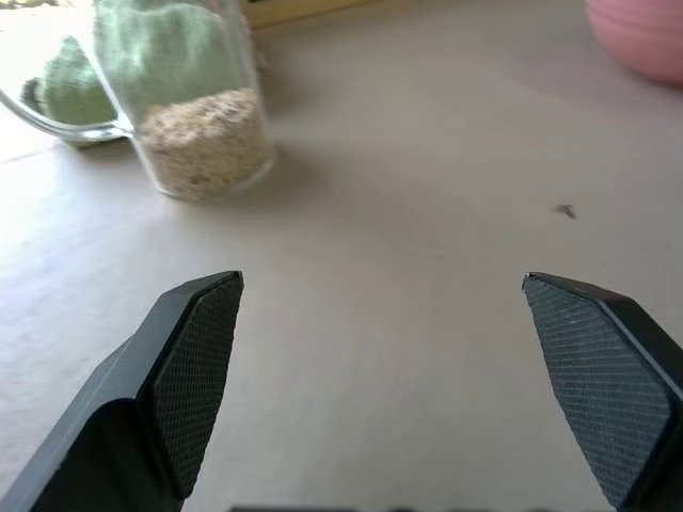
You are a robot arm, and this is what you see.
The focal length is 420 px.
Quick one: is the oatmeal under 1 in wide? True or false?
False
How far away from the viewer does the oatmeal sit? [inches] Tell me briefly.
7.1 in or so.
